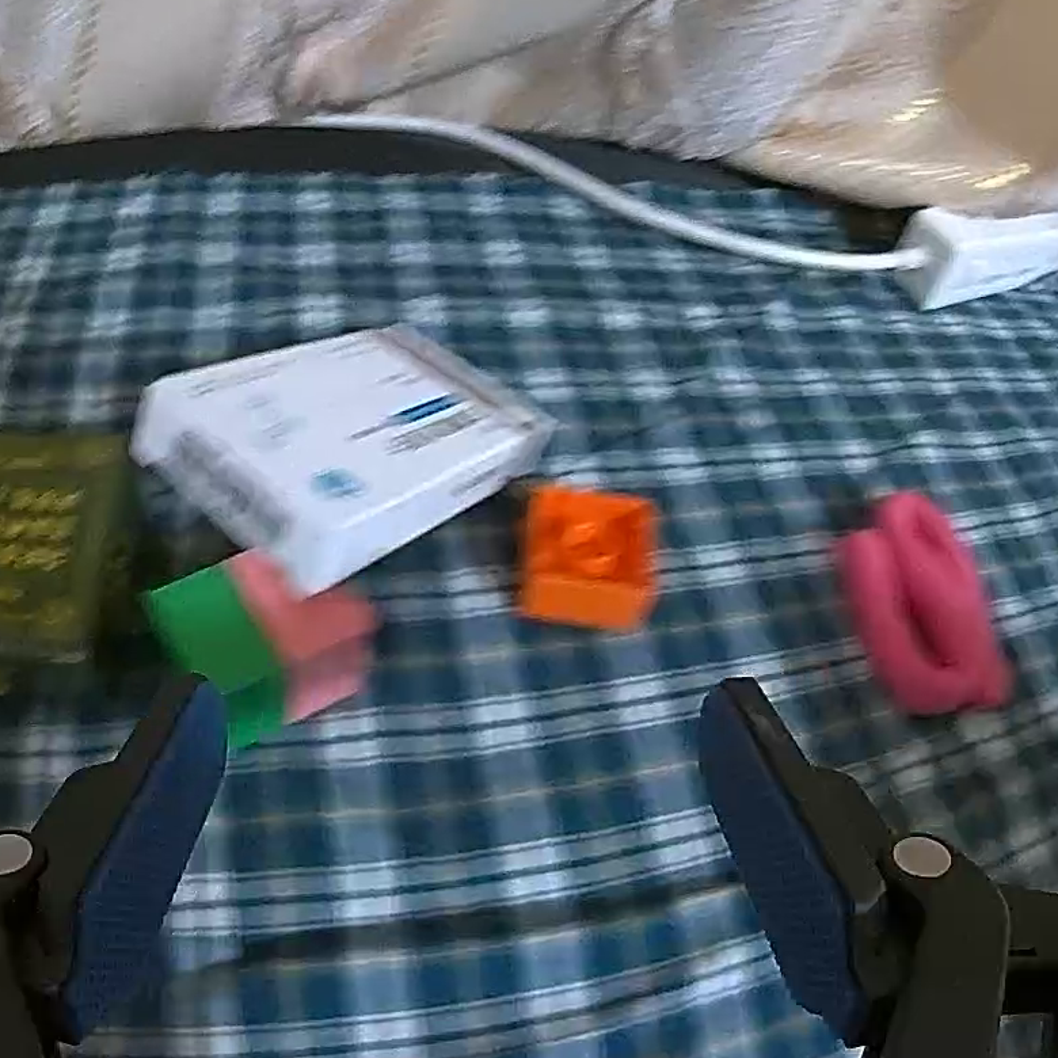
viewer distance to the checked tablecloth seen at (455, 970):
15.8 cm
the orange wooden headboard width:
orange wooden headboard not visible
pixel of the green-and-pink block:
(257, 634)
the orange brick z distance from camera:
21.4 cm
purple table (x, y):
no purple table visible
